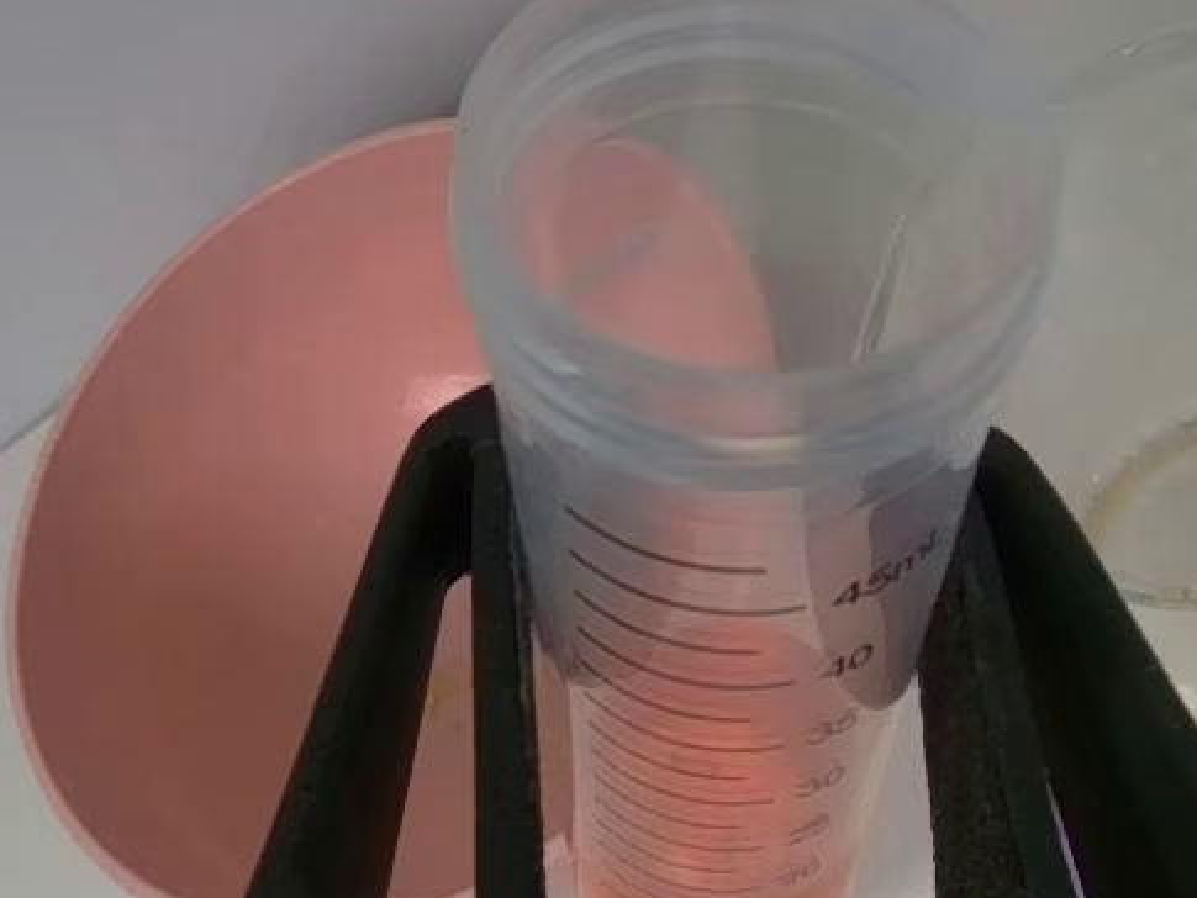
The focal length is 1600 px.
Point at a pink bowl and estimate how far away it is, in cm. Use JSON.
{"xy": [289, 346], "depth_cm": 32.2}
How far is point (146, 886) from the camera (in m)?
0.25
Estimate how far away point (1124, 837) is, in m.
0.09
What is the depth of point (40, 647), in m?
0.29
